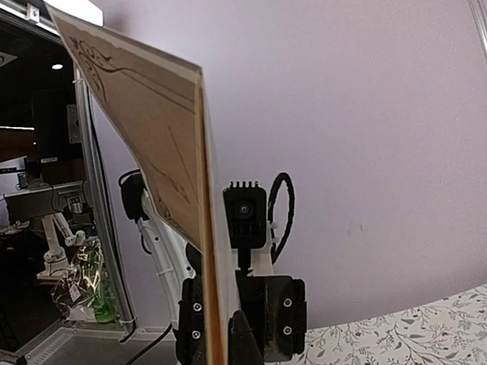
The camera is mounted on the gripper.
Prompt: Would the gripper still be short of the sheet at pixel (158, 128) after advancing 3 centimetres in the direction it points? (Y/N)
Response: Y

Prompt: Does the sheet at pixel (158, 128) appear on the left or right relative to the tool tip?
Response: Left, that's it.

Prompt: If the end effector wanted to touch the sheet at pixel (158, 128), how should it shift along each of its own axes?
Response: The gripper should go 2.7 centimetres left, 4.8 centimetres up and 5.3 centimetres forward.

